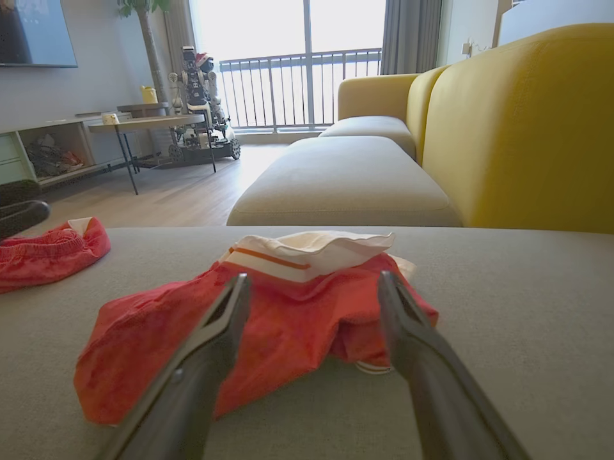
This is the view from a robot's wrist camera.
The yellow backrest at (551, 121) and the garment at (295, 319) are 61cm apart.
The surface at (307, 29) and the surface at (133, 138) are 225cm apart.
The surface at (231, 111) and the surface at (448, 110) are 360cm apart.
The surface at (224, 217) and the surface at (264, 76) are 286cm apart.
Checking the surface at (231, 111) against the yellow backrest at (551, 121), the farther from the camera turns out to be the surface at (231, 111).
